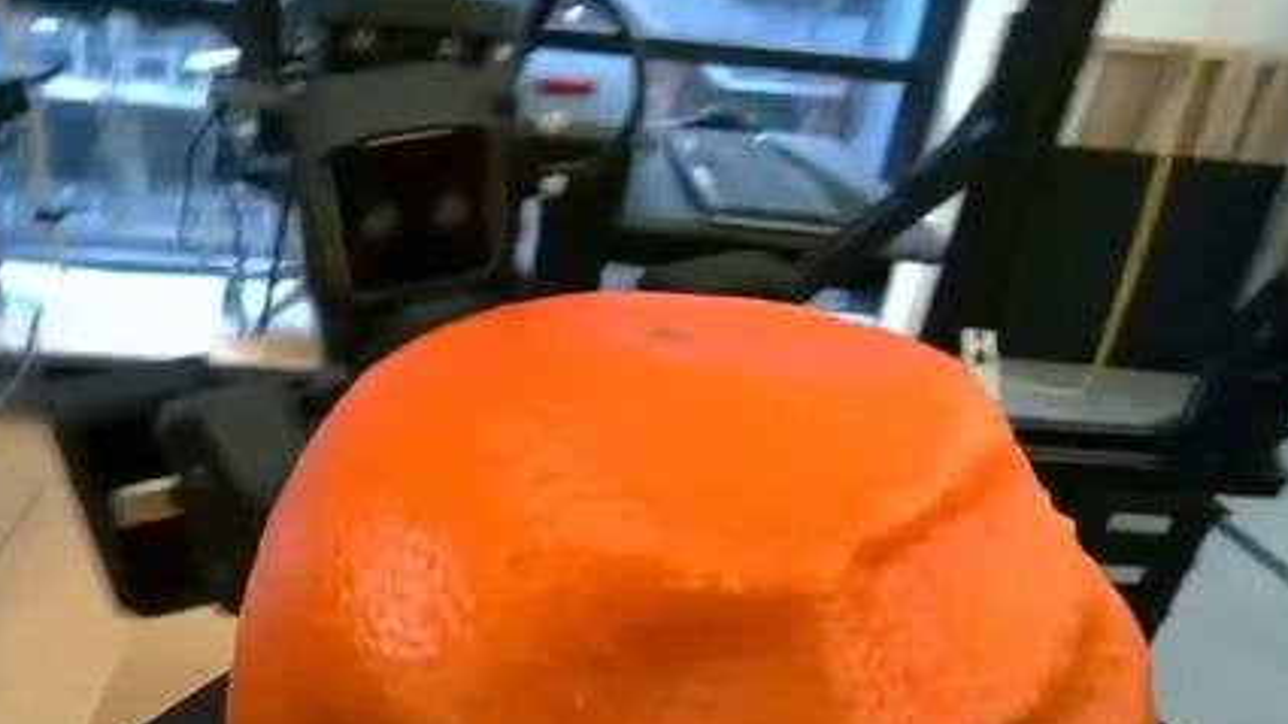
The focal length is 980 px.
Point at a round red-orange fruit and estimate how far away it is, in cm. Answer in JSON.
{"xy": [692, 710], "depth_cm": 6.1}
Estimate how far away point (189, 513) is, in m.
0.238
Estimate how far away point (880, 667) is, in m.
0.061
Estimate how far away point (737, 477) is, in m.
0.067
